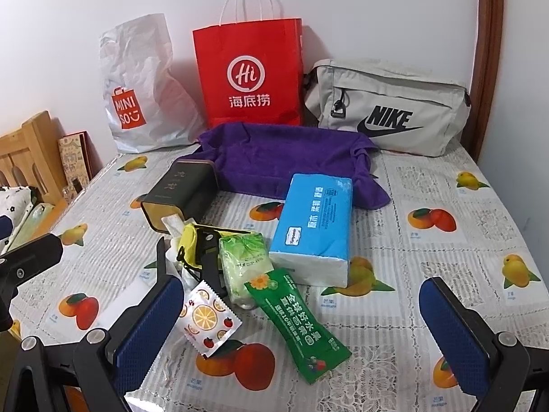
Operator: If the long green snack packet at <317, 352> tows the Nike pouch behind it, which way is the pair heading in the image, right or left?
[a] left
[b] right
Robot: [a]
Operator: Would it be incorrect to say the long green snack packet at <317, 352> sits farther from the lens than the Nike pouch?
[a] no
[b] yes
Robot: [b]
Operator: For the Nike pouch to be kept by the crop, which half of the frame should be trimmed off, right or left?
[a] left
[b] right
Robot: [a]
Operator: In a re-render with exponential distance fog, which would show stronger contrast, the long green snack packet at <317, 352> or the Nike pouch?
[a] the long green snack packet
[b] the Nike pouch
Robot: [a]
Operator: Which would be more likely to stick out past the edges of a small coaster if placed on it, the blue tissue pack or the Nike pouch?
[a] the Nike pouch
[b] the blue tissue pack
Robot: [a]
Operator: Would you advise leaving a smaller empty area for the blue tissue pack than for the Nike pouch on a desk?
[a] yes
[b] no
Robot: [a]
